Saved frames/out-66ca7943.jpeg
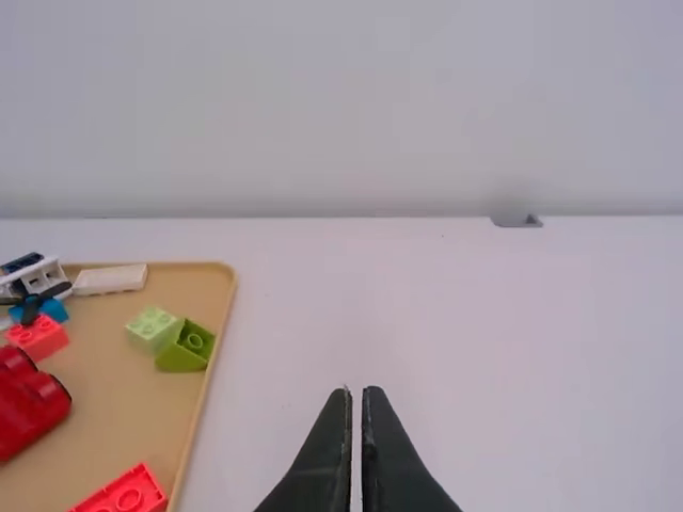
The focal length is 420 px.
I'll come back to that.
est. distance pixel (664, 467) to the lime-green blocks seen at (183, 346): 35.4 cm
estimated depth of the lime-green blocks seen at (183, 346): 33.0 cm
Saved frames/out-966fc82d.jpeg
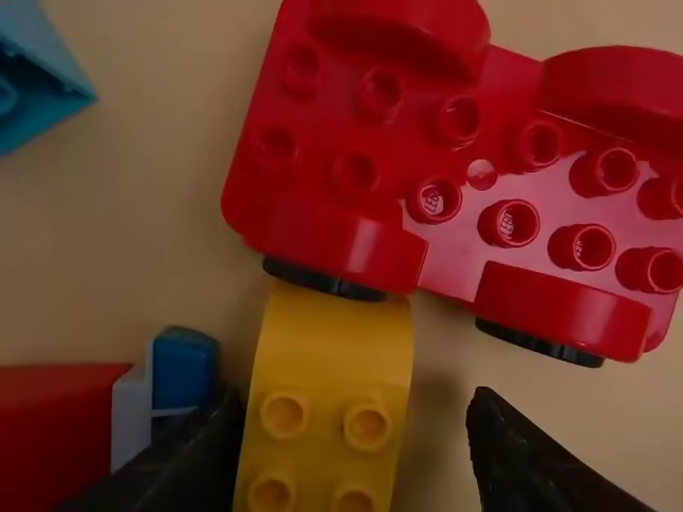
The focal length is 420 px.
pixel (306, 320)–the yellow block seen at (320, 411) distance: 1.8 cm
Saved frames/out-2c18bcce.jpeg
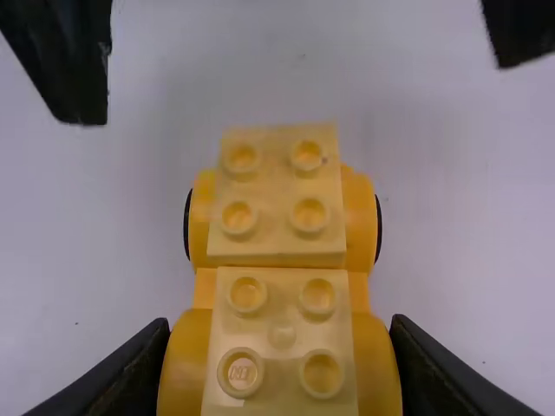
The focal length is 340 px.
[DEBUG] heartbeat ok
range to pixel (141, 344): 7.6 cm
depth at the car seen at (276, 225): 8.1 cm
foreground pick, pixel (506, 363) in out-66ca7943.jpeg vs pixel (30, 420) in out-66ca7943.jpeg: pixel (30, 420) in out-66ca7943.jpeg
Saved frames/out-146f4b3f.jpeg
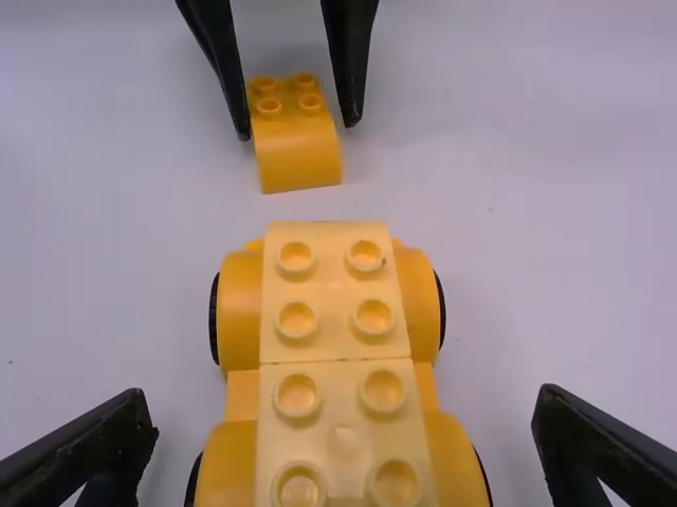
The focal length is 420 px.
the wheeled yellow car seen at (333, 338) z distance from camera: 8.8 cm
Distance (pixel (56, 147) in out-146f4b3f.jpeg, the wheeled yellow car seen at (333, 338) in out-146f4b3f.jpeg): 16.4 cm
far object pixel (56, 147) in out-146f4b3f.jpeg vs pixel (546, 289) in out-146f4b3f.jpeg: pixel (56, 147) in out-146f4b3f.jpeg
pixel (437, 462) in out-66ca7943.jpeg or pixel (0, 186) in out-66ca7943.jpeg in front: pixel (437, 462) in out-66ca7943.jpeg
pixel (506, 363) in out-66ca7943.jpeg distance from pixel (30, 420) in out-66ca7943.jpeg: 35.3 cm
